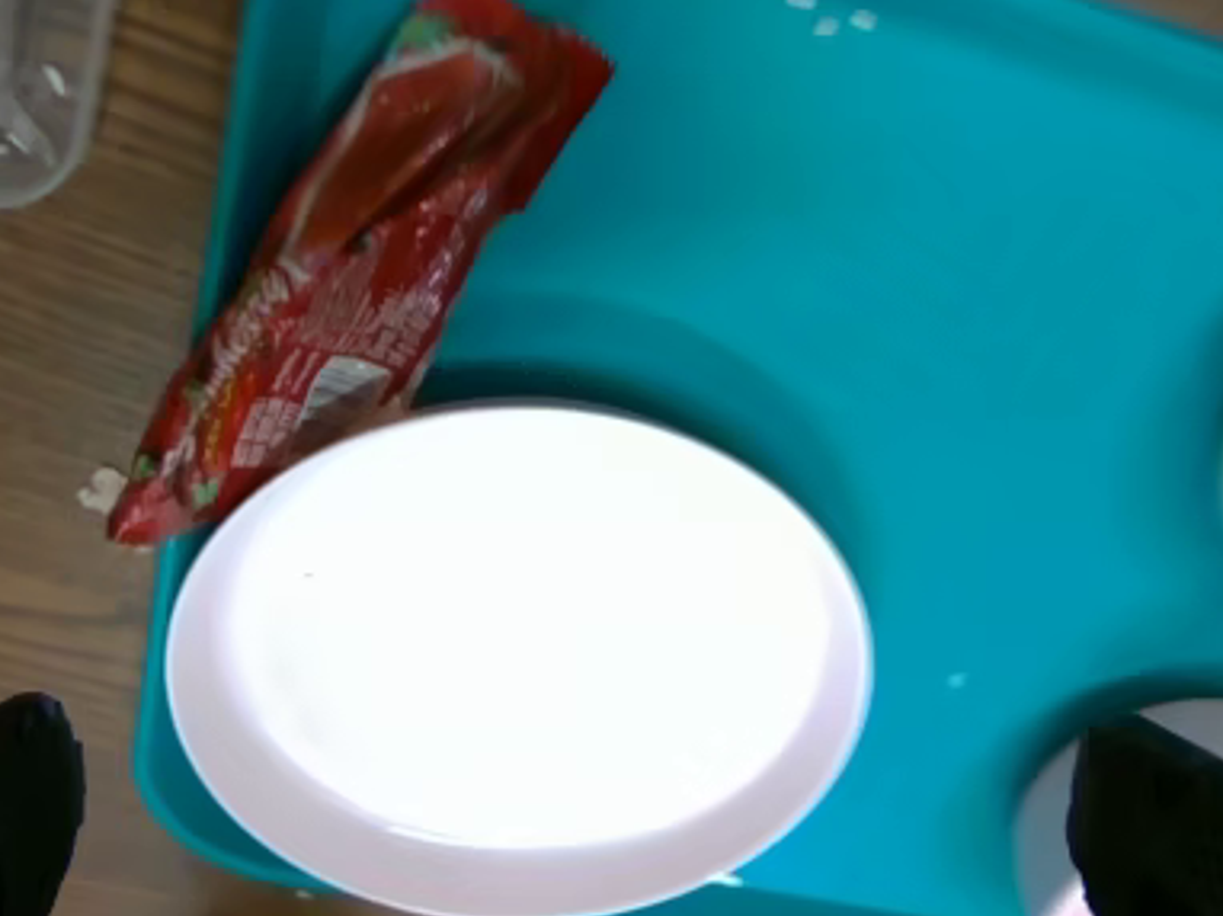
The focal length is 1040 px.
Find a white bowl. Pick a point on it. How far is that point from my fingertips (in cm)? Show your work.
Where the fingertips would meet: pixel (568, 751), depth ~ 9.5 cm
White bowl: pixel (517, 664), depth ~ 29.7 cm
Forward = object depth - fingertip depth = 29.7 - 9.5 = 20.2 cm
Right of the fingertips ~ -1.7 cm
Down from the fingertips ~ 4.6 cm
Distance = sqrt(forward**2 + right**2 + down**2) = sqrt(20.2**2 + (-1.7)**2 + 4.6**2) = 20.8 cm
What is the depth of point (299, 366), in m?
0.224
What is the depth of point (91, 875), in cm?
34.1
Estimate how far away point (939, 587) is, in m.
0.293
